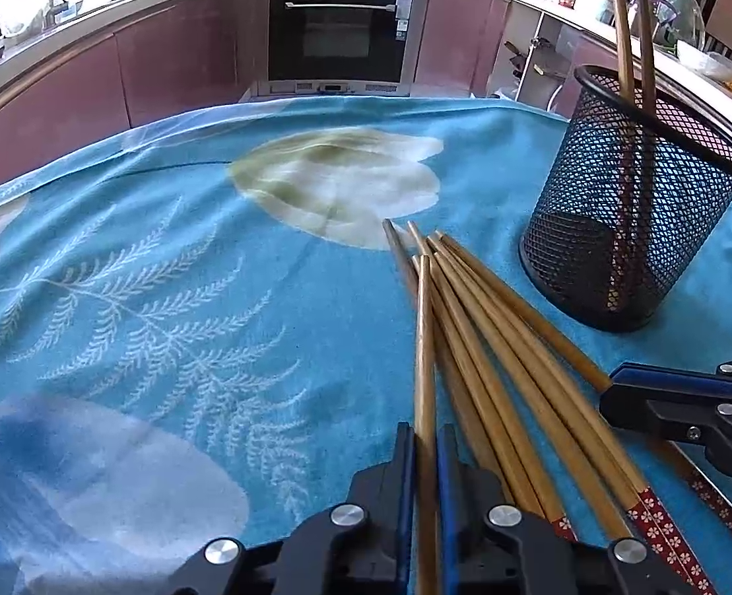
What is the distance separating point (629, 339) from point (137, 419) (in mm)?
207

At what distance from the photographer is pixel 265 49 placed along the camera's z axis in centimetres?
189.9

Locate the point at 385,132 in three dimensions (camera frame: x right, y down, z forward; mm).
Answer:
(11, -115, 266)

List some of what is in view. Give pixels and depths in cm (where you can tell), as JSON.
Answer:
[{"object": "blue floral cloth", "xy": [121, 304], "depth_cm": 15.6}, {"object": "oven", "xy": [346, 34], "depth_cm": 188.9}, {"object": "black mesh cup", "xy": [630, 218]}]

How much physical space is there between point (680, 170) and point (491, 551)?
13.1 cm

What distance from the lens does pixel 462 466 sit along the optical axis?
0.095 metres

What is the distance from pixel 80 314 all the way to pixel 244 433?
0.102 metres

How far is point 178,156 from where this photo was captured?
23.1 centimetres

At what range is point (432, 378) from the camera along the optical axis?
136 millimetres

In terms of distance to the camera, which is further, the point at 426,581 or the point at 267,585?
the point at 426,581

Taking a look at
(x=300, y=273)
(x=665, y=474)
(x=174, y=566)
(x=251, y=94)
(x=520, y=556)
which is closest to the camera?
(x=520, y=556)

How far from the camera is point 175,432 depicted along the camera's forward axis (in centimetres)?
12.2

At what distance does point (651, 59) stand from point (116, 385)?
27.0 cm

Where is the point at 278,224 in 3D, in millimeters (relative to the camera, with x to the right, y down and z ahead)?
(-43, -36, 194)

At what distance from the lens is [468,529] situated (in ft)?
0.235

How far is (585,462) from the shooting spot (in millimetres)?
116

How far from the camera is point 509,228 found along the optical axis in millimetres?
204

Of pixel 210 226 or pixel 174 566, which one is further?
pixel 210 226
